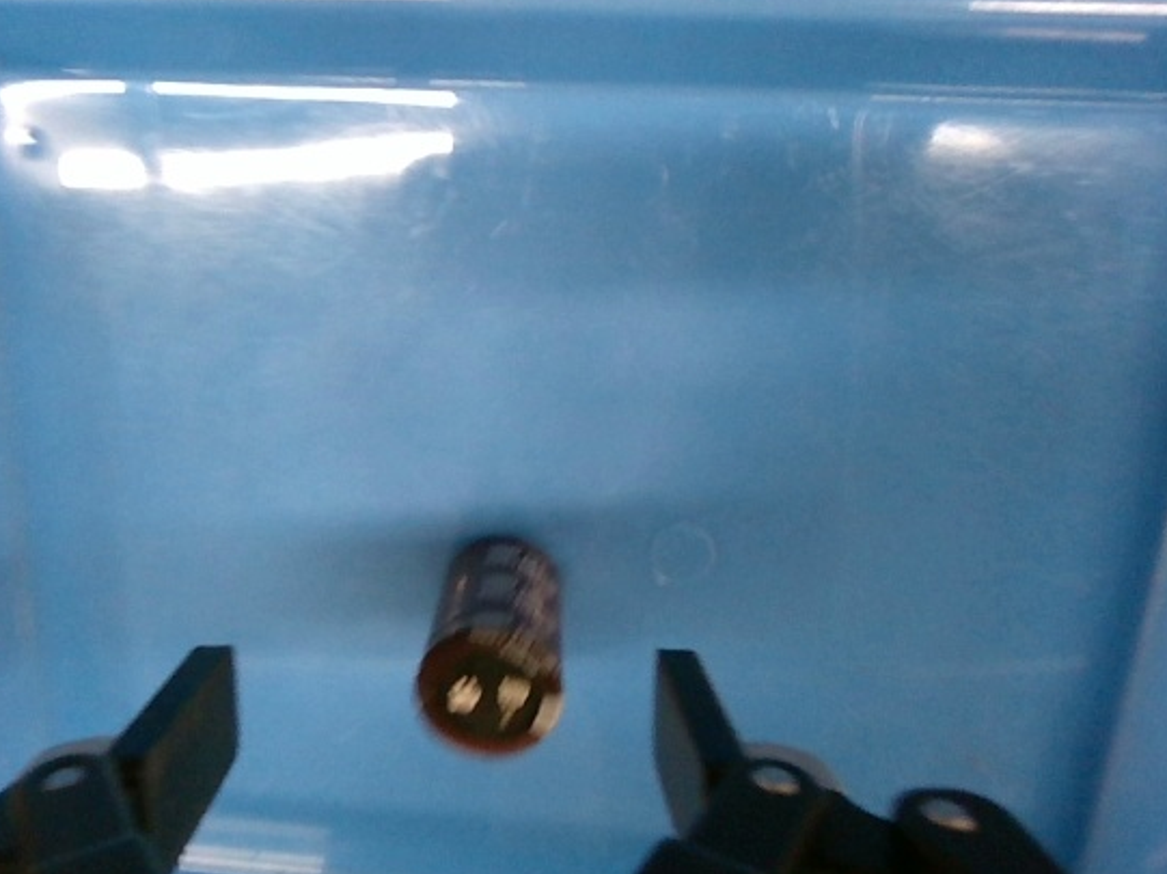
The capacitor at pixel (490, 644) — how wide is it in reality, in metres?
0.028 m
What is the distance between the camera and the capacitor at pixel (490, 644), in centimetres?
16.3 cm
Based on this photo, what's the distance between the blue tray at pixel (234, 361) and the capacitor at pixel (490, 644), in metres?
0.093 m
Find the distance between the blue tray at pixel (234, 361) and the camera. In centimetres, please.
20.3 cm
